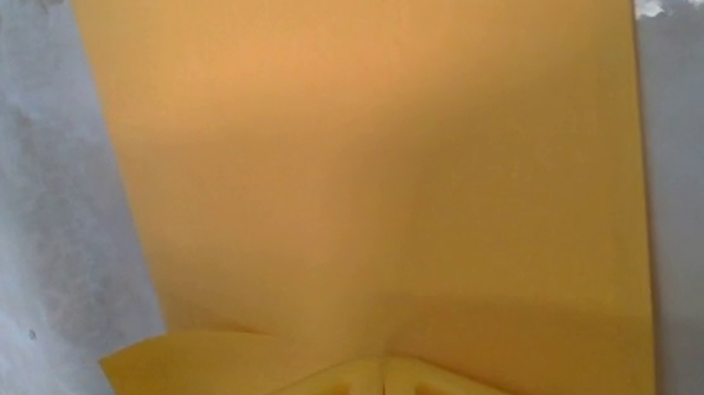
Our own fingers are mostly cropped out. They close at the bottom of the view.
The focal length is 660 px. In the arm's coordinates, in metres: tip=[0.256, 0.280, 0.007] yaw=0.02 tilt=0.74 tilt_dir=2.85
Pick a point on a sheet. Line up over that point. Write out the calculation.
Sheet: at (367, 32)
Where the gripper would land: (391, 386)
Offset right in the picture: about -0.002 m
Offset up in the picture: about 0.050 m
Picture right, in the arm's axes = (cos(yaw), sin(yaw)) = (cos(0.02), sin(0.02)) = (1.000, 0.020)
Picture up, in the arm's axes = (-sin(yaw), cos(yaw)) = (-0.020, 1.000)
Move = offset right * picture right + offset up * picture up = -0.002 * (1.000, 0.020) + 0.050 * (-0.020, 1.000) = (-0.003, 0.050) m
Goal = tip + move = (0.256, 0.280) + (-0.003, 0.050) = (0.253, 0.330) m
Length of the move = sqrt((-0.003)^2 + 0.050^2) = 0.050 m
Lined up before moving (within 0.02 m)? 0.050 >= 0.02, so no
